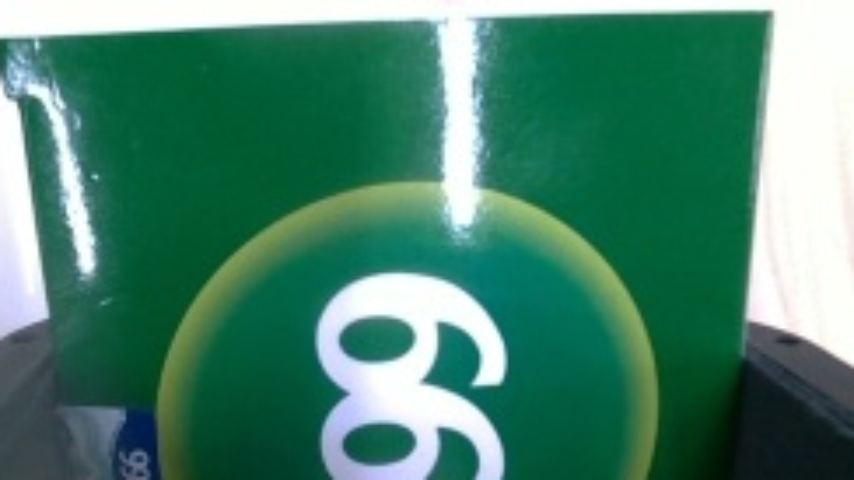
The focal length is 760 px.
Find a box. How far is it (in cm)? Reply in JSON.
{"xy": [393, 415], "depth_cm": 7.9}
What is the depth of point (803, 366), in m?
0.079
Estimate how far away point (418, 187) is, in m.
0.075
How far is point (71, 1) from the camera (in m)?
0.314
